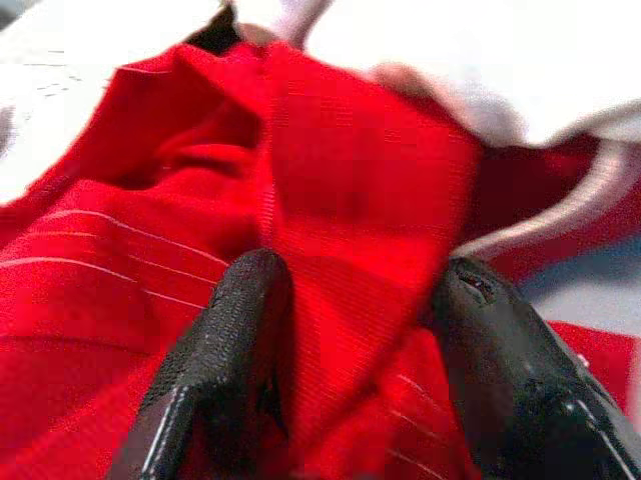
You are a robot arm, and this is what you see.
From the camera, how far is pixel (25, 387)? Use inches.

Estimated at 2.9 in.

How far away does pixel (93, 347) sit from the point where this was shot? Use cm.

8.4 cm or so.

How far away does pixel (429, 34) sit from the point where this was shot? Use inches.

Around 3.1 in.

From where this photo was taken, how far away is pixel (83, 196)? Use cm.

Estimated at 10.9 cm.

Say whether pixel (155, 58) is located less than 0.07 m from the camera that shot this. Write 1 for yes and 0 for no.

0

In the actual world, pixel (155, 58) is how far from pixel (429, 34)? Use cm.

9.7 cm or so.

